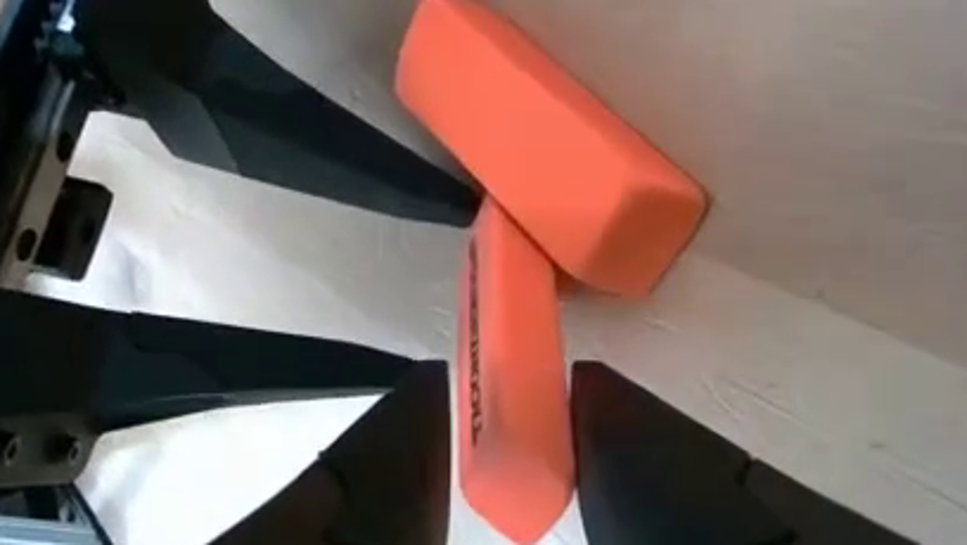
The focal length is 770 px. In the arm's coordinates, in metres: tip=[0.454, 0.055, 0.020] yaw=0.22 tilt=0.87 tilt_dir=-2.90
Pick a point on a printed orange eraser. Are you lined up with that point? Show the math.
Printed orange eraser: at (498, 401)
Spot straight below the gripper: (521, 400)
Error right in the picture ≈ 0.000 m
Error up in the picture ≈ 0.002 m
Picture right, in the arm's axes = (cos(yaw), sin(yaw)) = (cos(0.22), sin(0.22)) = (0.976, 0.218)
Picture up, in the arm's axes = (-sin(yaw), cos(yaw)) = (-0.218, 0.976)
Move = error right × picture right + error up × picture up = 0.000 × (0.976, 0.218) + 0.002 × (-0.218, 0.976) = (0.000, 0.002) m
Goal = tip + move = (0.454, 0.055) + (0.000, 0.002) = (0.454, 0.057) m
Length of the move = √(0.000² + 0.002²) = 0.002 m
Lined up (within 0.02 m)? 0.002 < 0.02, so yes
